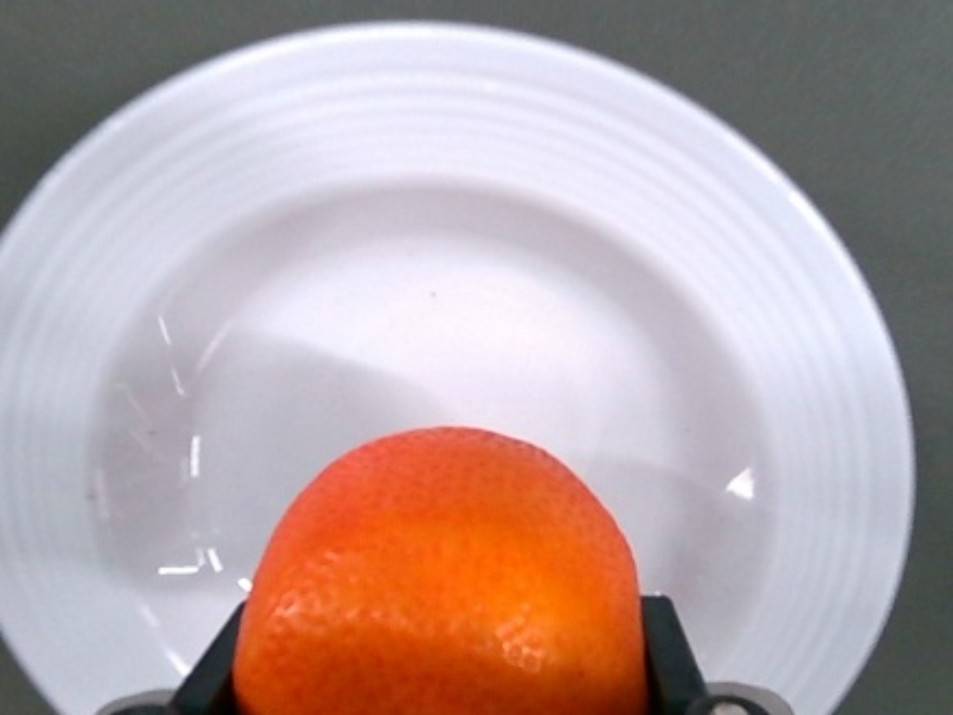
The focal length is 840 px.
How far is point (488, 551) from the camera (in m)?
0.12
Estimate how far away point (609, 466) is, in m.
0.22
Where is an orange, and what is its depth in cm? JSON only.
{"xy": [440, 653], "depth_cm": 11.4}
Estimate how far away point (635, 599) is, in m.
0.14
